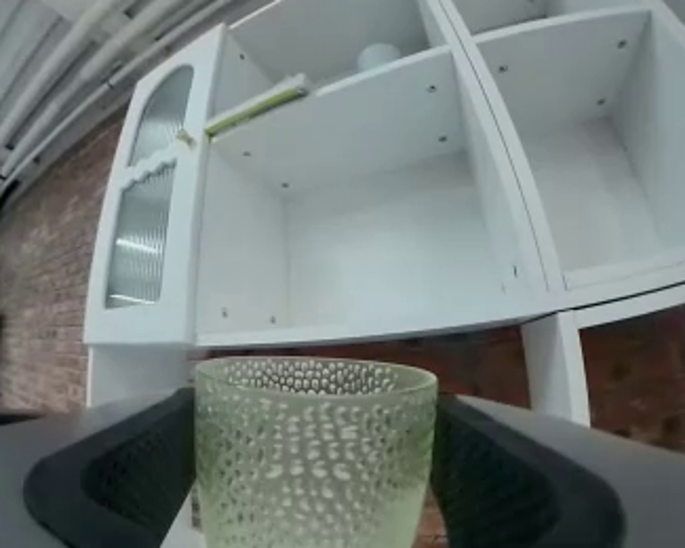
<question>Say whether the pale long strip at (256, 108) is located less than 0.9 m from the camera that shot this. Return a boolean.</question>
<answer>true</answer>
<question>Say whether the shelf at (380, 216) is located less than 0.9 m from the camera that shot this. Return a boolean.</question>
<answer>true</answer>
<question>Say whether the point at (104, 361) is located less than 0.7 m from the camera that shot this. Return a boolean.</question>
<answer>true</answer>
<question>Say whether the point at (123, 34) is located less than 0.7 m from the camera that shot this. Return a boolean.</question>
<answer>false</answer>
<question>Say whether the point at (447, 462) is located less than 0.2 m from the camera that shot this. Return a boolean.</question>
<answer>true</answer>
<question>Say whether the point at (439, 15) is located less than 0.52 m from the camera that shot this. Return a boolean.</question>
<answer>true</answer>
